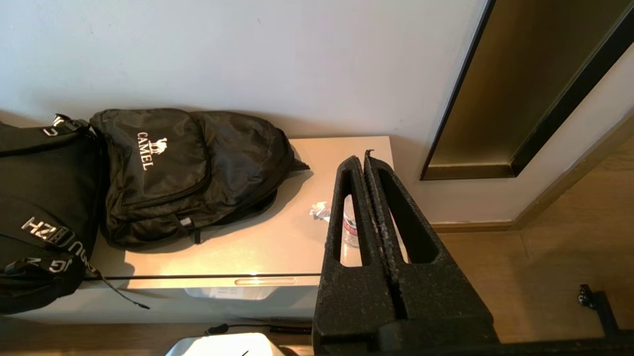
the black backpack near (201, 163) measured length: 0.391 metres
